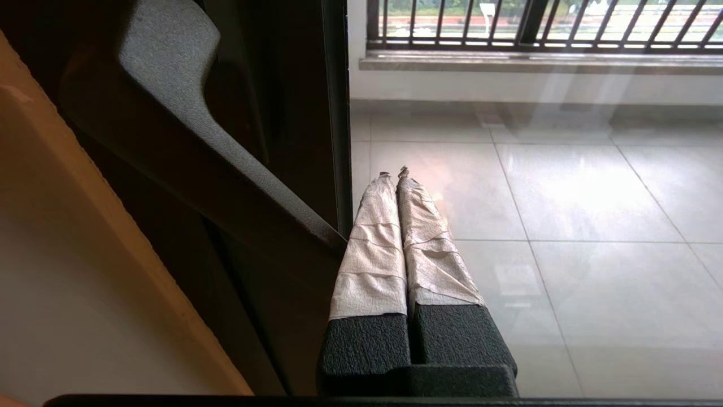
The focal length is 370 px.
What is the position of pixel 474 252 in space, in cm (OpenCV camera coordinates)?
(45.9, 18.5, 149.3)

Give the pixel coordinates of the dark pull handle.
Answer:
[187, 125]

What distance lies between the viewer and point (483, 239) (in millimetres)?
1541

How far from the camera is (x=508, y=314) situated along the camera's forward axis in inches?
50.81

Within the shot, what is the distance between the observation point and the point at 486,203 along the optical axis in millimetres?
1691

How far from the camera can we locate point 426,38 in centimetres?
209.4

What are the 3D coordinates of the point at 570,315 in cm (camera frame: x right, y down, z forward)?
(73.2, 38.0, 127.5)

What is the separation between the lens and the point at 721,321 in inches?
48.67

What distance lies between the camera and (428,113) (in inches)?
85.54

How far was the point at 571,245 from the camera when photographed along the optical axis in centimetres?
148.7

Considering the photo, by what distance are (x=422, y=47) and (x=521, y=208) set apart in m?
1.098

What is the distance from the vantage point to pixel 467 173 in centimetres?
183.7

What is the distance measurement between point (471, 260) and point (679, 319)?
2.333 feet

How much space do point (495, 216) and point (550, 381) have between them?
709mm
